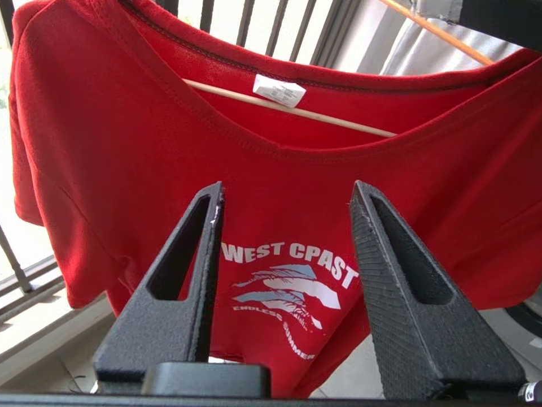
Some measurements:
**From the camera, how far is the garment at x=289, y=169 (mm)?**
254 mm.

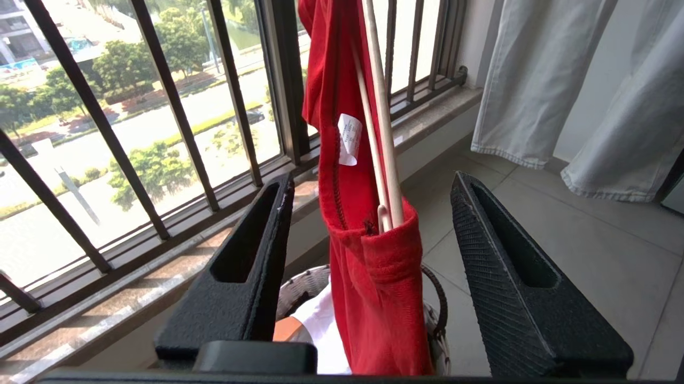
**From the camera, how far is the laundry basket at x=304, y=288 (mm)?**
609 mm.

